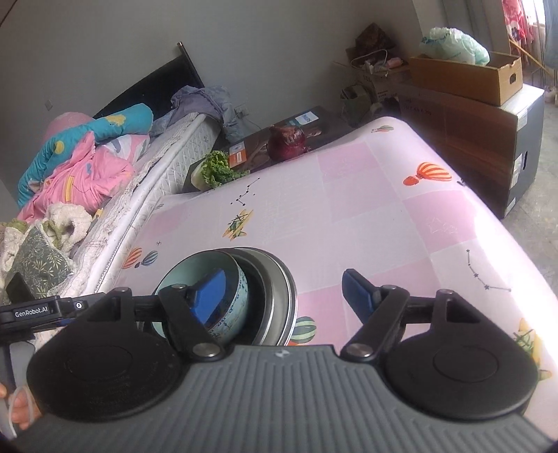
What is the distance between the camera and the rimmed plate at pixel (291, 296)? Reply in plain English. -> The camera is separated from the rimmed plate at pixel (291, 296) by 0.246 meters.
What is the distance between the camera and point (365, 335)? Reply in plain English. -> The camera is separated from point (365, 335) by 0.062 meters.
What is the distance between the camera and point (451, 397)? Reply in plain English. -> The camera is separated from point (451, 397) by 0.034 meters.
What is the distance between the camera and point (345, 238)? Reply in plain English. -> The camera is separated from point (345, 238) by 0.325 meters.
What is the distance between the camera and point (256, 10)? Reply in plain English. -> The camera is separated from point (256, 10) by 1.382 meters.
